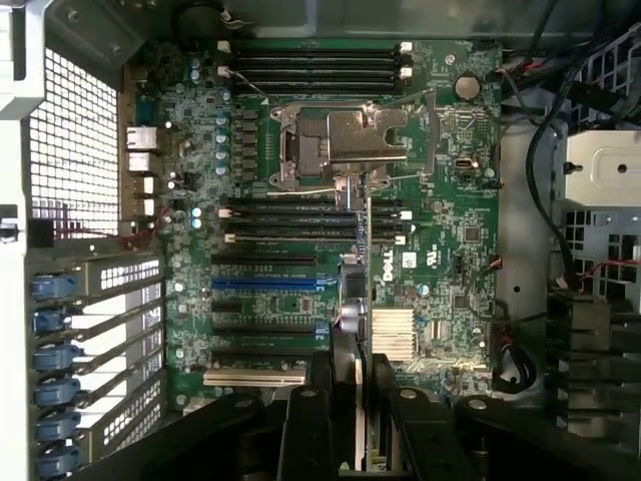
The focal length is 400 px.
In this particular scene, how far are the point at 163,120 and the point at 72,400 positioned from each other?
22.3cm

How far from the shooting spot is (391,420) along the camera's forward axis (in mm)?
101

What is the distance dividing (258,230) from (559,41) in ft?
0.954

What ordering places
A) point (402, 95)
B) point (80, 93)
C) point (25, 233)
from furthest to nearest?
point (402, 95) → point (80, 93) → point (25, 233)

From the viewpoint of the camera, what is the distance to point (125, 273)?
274 mm

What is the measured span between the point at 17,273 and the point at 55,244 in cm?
4.0

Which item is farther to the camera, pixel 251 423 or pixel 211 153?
pixel 211 153

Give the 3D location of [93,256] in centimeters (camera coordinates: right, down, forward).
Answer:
(-14.9, 0.7, 25.8)

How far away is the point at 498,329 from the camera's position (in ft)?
1.098

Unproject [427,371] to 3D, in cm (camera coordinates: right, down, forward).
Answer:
(9.2, 10.8, 33.7)

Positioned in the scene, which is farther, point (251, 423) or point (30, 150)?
point (30, 150)

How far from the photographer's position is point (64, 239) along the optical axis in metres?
0.236

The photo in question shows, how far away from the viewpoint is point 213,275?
339 mm

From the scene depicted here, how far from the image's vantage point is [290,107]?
0.329 m

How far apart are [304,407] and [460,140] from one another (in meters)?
0.288

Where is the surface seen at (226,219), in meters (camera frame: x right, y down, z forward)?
(-0.076, -0.021, 0.325)

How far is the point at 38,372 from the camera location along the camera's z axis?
217 mm

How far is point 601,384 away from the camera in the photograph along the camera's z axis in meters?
0.260

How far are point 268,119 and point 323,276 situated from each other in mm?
140

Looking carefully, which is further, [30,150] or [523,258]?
[523,258]

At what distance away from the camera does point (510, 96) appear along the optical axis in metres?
0.332

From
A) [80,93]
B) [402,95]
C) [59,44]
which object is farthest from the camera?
[402,95]

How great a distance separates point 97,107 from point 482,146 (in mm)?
295
